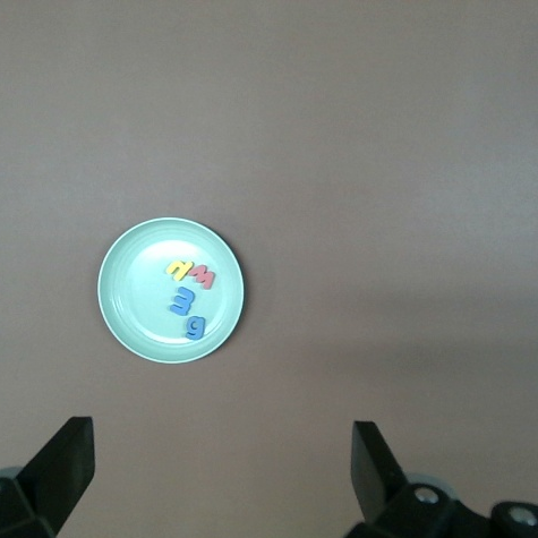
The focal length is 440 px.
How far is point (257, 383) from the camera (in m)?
0.63
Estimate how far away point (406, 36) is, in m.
0.58
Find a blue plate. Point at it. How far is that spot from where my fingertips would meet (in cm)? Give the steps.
Where the fingertips would meet: at (224, 442), depth ≈ 16.4 cm
Blue plate: at (171, 280), depth ≈ 61.1 cm
Ahead = object depth - fingertip depth = 61.1 - 16.4 = 44.7 cm
Right of the fingertips ≈ -10.1 cm
Down from the fingertips ≈ -5.7 cm
Total distance = √(ahead² + right² + down²) = √(44.7² + (-10.1)² + (-5.7)²) = 46.2 cm
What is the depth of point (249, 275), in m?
0.61
